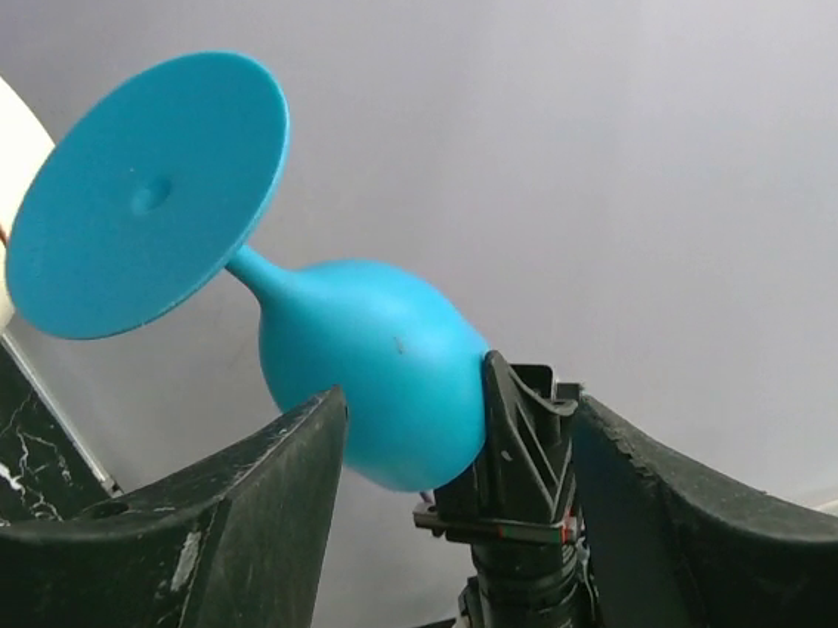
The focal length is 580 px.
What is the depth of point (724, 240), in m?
0.55
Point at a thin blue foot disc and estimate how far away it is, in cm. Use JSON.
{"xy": [163, 179], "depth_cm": 12.2}
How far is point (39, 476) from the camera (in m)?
0.56
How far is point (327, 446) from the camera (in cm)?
13.8
